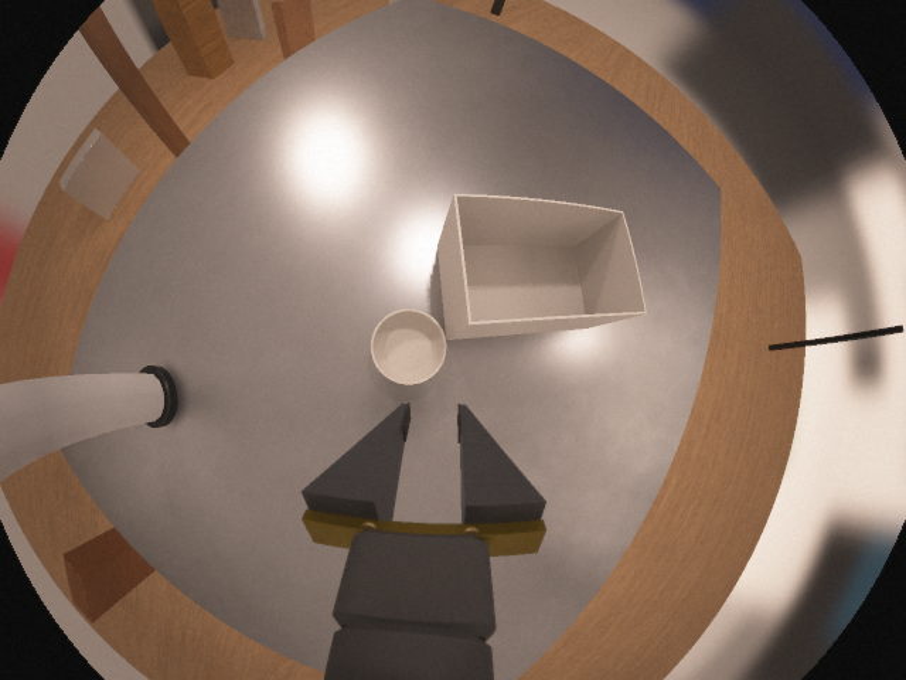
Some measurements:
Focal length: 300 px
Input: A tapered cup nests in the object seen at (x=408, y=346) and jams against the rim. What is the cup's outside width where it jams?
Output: 80 millimeters
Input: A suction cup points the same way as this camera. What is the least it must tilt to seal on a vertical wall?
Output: 78°
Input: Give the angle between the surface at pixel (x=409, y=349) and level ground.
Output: 0°
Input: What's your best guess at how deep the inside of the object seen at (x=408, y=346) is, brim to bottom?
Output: 28 millimeters
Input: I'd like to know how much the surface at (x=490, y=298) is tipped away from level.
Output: 0°
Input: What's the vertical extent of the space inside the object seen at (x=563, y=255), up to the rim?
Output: 120 millimeters
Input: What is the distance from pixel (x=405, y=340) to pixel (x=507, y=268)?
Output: 167 millimeters
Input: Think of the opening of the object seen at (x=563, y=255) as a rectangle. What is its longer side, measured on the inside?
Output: 204 millimeters
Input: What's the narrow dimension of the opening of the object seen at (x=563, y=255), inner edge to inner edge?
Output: 122 millimeters
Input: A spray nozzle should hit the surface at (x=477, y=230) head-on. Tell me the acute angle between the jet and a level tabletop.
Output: 0°
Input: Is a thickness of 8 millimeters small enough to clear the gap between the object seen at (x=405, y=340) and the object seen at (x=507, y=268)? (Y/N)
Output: N
